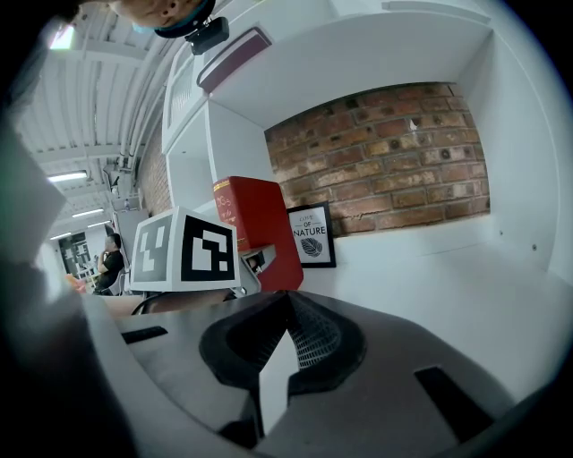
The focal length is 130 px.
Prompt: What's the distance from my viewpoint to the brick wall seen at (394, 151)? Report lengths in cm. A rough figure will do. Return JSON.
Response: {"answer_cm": 33}

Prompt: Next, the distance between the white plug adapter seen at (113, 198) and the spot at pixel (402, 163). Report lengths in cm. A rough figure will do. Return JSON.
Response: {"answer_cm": null}

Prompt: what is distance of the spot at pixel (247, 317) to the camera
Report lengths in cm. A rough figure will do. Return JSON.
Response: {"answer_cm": 7}

